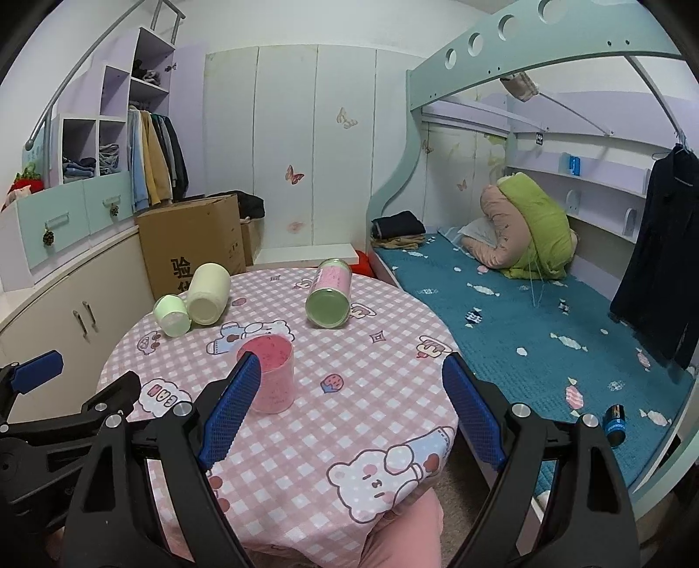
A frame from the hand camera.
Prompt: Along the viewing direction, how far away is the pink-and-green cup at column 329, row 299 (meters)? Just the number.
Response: 0.399

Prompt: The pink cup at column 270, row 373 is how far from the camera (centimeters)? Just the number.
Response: 23.5

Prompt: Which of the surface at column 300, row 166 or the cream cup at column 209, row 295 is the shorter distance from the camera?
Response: cream cup at column 209, row 295

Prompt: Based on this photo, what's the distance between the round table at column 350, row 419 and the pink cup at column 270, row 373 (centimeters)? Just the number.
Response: 9.9

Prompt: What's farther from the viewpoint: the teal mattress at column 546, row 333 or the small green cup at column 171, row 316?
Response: teal mattress

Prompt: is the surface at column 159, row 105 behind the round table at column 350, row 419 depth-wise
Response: yes

